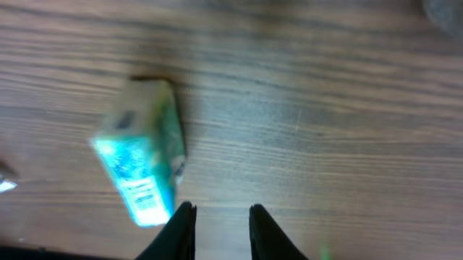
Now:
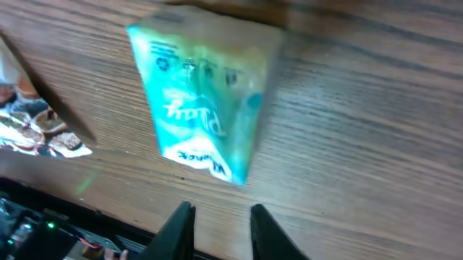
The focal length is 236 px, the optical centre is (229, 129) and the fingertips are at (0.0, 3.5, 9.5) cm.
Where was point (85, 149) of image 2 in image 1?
[8, 183]
